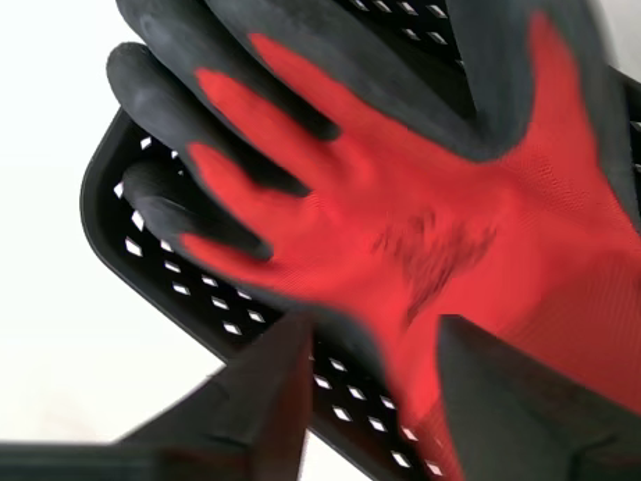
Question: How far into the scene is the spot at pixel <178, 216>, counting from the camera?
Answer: Its depth is about 0.170 metres.

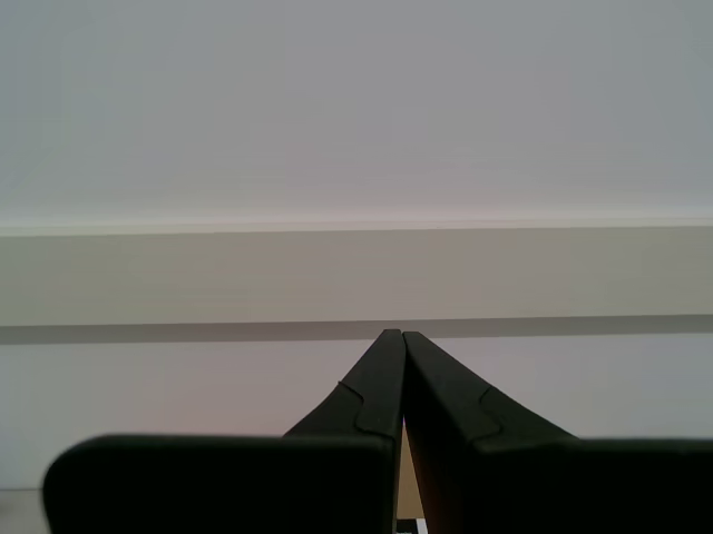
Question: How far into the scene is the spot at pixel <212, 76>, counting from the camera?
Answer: Its depth is about 0.363 metres.

